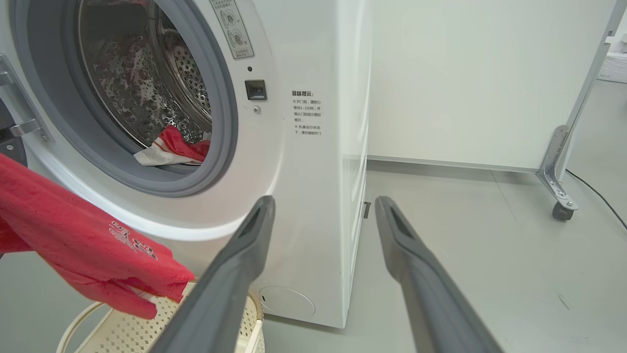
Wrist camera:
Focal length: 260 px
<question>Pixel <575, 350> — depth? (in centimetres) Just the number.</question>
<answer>41.6</answer>
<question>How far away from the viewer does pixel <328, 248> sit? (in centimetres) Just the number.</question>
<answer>35.7</answer>
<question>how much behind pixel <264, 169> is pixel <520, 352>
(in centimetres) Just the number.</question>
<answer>9.5</answer>
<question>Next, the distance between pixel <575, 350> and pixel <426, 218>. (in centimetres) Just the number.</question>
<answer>42.3</answer>
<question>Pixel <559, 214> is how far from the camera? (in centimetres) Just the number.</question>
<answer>70.5</answer>
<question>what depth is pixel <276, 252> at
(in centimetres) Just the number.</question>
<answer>38.6</answer>
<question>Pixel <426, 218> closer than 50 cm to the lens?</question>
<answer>no</answer>
